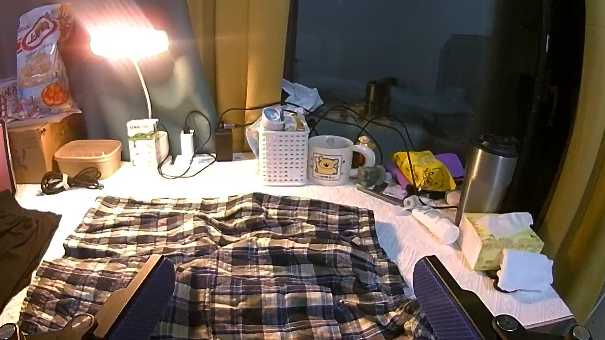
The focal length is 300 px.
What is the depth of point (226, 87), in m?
0.615
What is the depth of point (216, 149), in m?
0.630
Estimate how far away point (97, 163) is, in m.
0.547
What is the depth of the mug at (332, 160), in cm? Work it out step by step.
Physical span: about 14.2 cm
Edge pixels: (308, 160), (375, 160)
Apparent span = 375 - 308 = 67 px
Distance from the camera = focal length * physical span / apparent span = 300 * 14.2 / 67 = 63.6 cm
